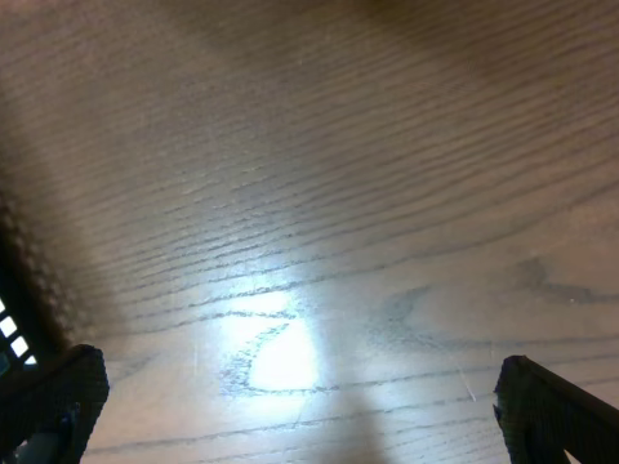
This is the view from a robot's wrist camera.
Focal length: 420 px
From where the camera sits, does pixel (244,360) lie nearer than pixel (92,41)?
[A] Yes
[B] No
[B]
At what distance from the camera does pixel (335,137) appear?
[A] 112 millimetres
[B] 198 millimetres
[B]
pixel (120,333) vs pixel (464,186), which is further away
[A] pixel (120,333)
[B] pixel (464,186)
[A]
